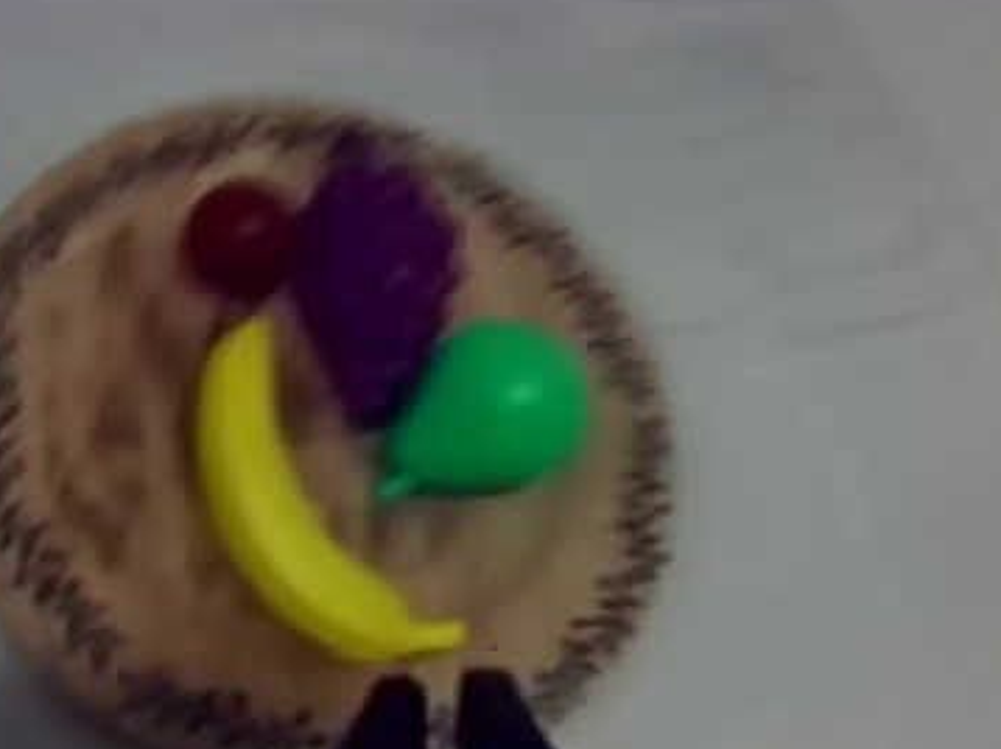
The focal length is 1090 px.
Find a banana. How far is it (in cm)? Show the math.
Position in the image: (325, 591)
Opposite edges: (204, 366), (390, 659)
Apparent size = √((390 - 204)² + (659 - 366)²) = 347 px
True size ≈ 12.6 cm
Distance = focal length × true size / apparent size = 1090 × 12.6 / 347 = 39.6 cm
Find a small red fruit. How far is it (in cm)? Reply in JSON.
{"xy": [241, 227], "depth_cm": 40.2}
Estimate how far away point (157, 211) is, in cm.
42.4
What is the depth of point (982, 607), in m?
0.524
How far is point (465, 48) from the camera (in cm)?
51.4
